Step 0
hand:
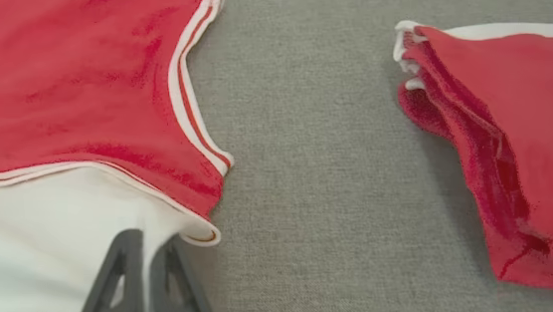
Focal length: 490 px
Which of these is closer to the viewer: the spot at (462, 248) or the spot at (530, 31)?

the spot at (462, 248)

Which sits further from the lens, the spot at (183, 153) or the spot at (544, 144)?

the spot at (183, 153)

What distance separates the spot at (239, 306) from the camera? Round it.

approx. 21 cm

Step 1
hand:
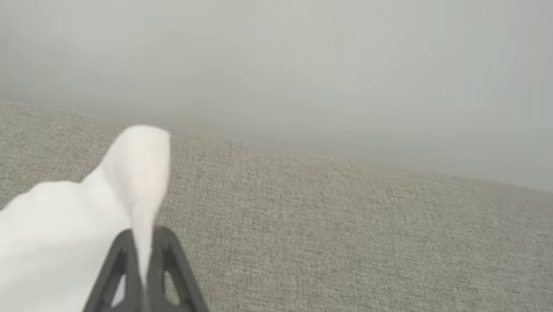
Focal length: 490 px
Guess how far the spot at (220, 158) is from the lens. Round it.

approx. 25 cm

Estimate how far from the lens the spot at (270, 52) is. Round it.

approx. 40 cm

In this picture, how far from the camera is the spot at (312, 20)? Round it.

approx. 38 cm

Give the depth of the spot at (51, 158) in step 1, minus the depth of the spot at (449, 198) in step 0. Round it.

-4 cm

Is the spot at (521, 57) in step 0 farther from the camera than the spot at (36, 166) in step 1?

yes

